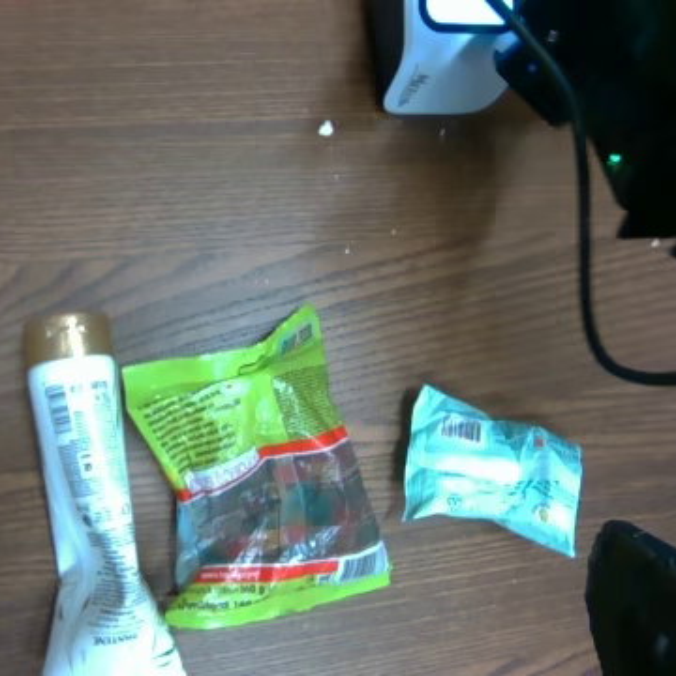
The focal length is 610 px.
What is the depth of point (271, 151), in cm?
41.7
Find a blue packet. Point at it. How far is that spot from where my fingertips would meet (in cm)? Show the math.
Where the fingertips would meet: pixel (252, 556), depth ≈ 9.5 cm
Blue packet: pixel (491, 468), depth ≈ 36.7 cm
Forward = object depth - fingertip depth = 36.7 - 9.5 = 27.2 cm
Right of the fingertips ≈ 14.1 cm
Down from the fingertips ≈ 4.4 cm
Total distance = √(forward² + right² + down²) = √(27.2² + 14.1² + 4.4²) = 31.0 cm
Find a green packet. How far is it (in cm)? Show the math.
Location: (282, 553)
Edges: (210, 356), (285, 613)
Apparent size = √((285 - 210)² + (613 - 356)²) = 268 px
Real size ≈ 15.3 cm
Distance = focal length × real size / apparent size = 610 × 15.3 / 268 = 34.8 cm
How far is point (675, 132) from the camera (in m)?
0.241
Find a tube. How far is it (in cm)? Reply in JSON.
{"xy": [111, 639], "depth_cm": 30.4}
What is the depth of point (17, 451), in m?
0.352
